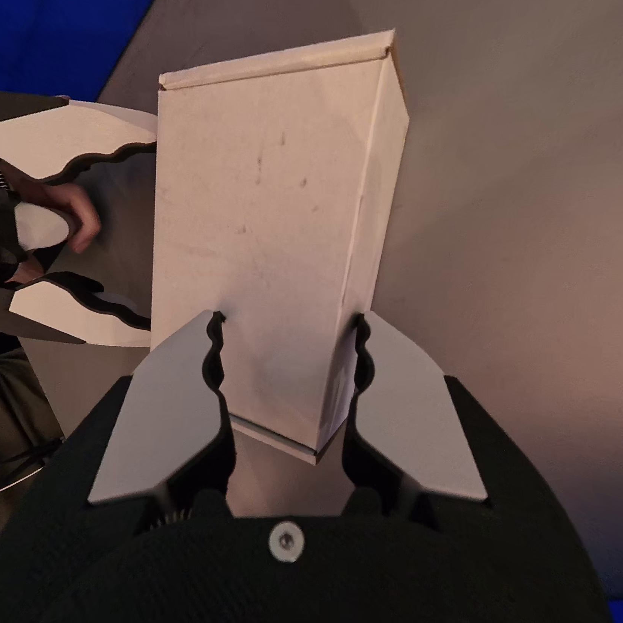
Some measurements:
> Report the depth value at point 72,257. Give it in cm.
26
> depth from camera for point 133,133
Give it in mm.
154
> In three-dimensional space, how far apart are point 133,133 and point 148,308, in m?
0.12
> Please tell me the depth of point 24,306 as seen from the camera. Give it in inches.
6
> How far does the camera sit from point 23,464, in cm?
30
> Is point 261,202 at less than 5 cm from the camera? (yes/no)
No.
